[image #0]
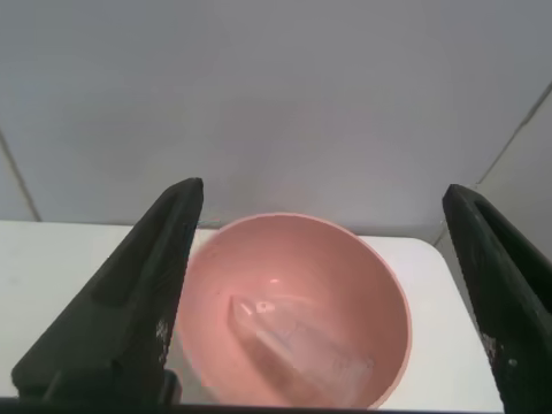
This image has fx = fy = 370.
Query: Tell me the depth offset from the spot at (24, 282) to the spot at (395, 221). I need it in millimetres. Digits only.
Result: 86
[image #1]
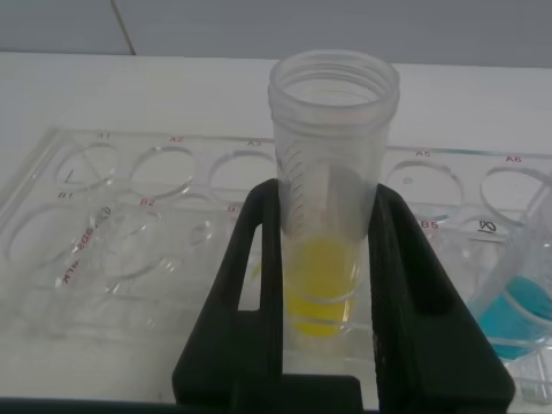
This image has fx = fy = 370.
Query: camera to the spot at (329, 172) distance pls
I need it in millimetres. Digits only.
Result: 104
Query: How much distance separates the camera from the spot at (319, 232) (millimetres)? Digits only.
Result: 115
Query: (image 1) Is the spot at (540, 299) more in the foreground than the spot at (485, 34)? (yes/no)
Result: Yes
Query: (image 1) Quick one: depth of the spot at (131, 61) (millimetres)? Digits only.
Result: 341
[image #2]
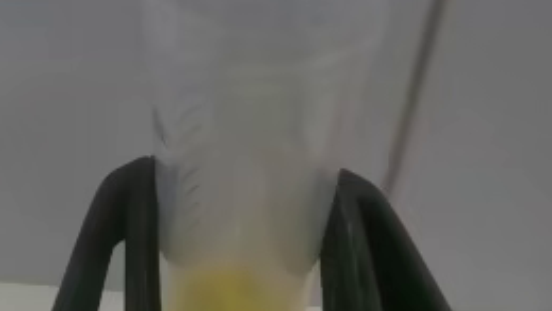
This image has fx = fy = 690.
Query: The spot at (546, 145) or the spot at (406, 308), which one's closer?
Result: spot at (406, 308)
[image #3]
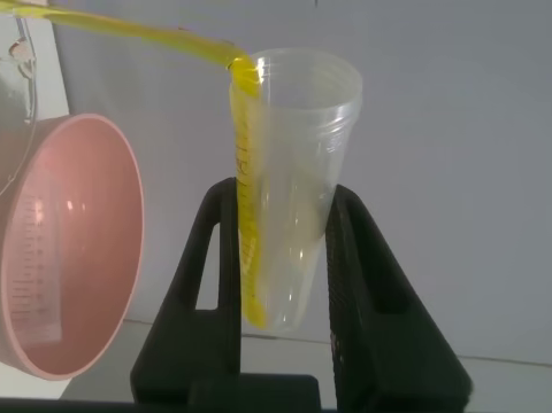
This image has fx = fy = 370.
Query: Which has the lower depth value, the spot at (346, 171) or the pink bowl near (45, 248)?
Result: pink bowl near (45, 248)
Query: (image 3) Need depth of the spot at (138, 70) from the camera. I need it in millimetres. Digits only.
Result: 280
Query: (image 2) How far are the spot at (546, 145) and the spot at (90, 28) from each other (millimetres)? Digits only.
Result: 238
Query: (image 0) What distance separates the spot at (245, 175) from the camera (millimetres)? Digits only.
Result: 314
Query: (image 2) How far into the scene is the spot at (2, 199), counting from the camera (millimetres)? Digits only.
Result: 383
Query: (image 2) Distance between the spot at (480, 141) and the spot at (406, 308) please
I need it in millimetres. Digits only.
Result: 292
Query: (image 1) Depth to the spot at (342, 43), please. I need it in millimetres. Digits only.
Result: 303
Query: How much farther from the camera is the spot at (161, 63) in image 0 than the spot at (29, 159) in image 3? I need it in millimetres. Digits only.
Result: 94
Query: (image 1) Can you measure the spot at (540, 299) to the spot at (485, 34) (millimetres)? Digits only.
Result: 240
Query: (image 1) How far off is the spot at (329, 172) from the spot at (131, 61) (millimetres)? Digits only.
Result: 303
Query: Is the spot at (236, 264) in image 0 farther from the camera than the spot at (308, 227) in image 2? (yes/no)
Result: Yes
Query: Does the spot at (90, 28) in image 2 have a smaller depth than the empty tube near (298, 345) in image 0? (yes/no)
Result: No
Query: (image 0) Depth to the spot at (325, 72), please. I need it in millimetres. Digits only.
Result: 254
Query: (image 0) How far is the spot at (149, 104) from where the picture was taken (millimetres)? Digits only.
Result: 261
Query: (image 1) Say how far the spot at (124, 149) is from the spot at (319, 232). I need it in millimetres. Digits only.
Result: 206
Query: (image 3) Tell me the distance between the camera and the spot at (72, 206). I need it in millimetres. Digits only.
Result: 251
